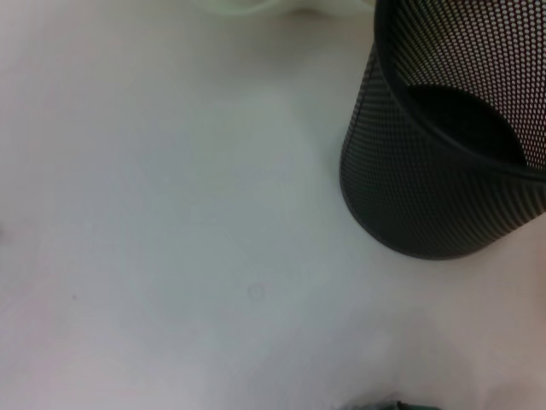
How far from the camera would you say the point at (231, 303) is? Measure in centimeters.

About 21cm.

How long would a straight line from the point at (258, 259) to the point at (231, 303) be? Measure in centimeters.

About 2cm.

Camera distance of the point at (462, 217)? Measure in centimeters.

About 16cm.

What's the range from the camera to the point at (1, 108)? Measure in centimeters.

About 24cm.

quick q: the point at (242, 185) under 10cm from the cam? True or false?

False.

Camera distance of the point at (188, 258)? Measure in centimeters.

About 22cm.

